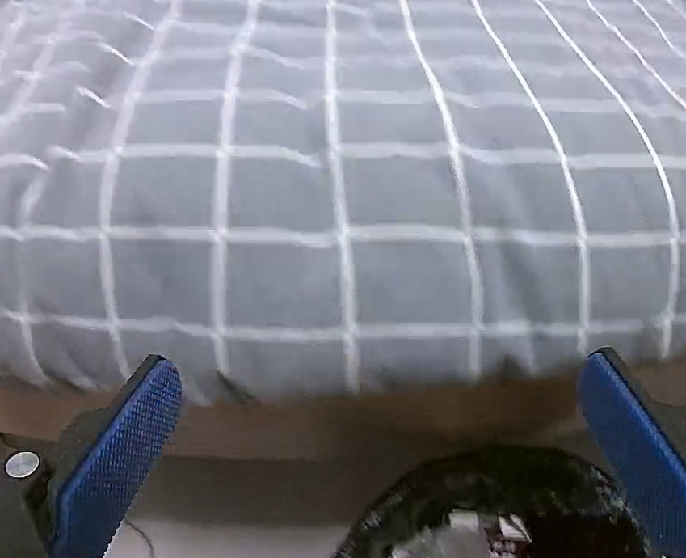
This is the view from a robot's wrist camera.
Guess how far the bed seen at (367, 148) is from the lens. 0.198 metres
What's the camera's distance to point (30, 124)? 0.208 metres
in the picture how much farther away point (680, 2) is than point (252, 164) 0.123 metres
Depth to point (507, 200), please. 0.188 metres
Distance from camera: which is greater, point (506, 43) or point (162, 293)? Point (506, 43)
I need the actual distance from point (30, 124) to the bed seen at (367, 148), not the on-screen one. 0.171 metres
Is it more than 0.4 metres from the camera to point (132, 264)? Nope
